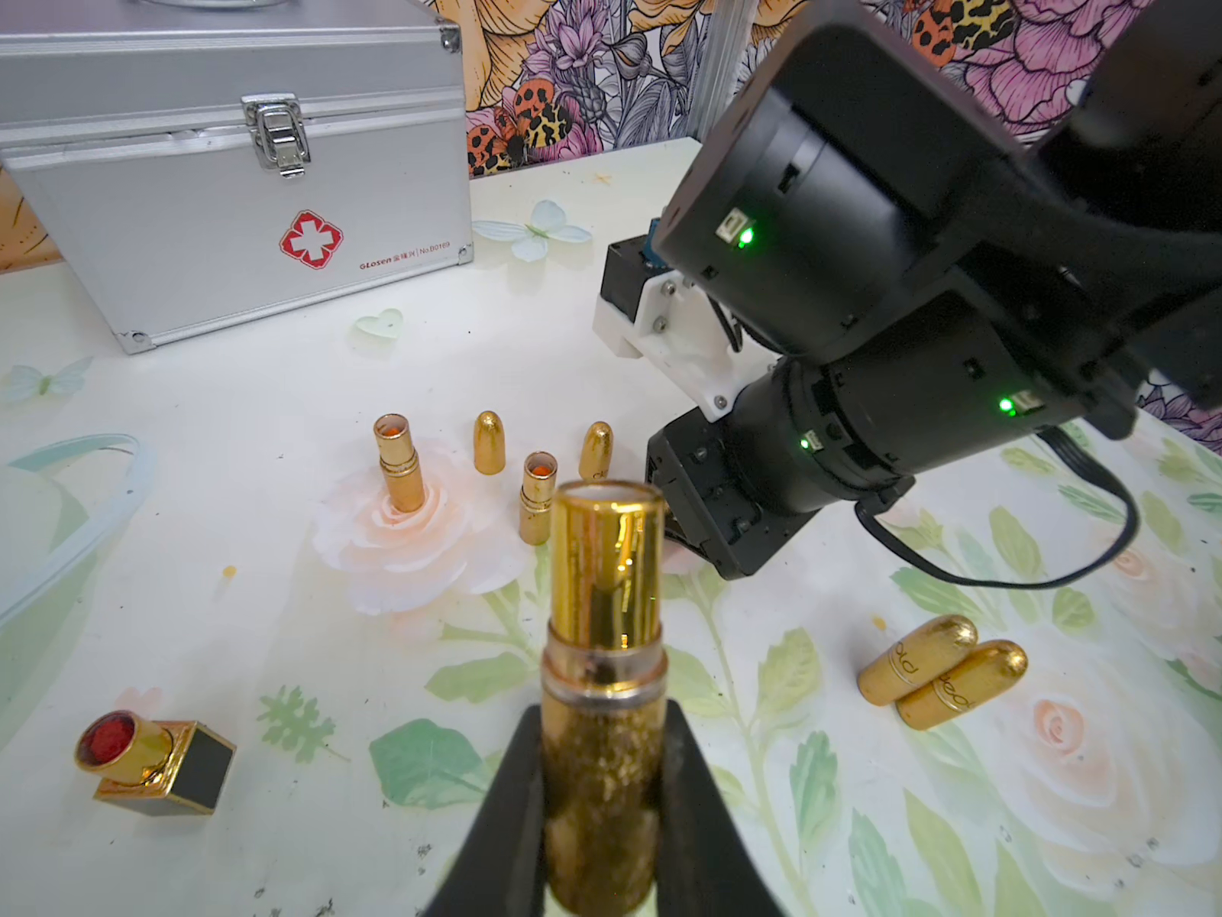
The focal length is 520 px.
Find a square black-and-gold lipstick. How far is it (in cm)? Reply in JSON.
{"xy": [155, 763], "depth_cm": 17.7}
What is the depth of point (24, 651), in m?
0.23
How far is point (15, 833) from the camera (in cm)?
19.2
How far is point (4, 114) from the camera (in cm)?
24.6
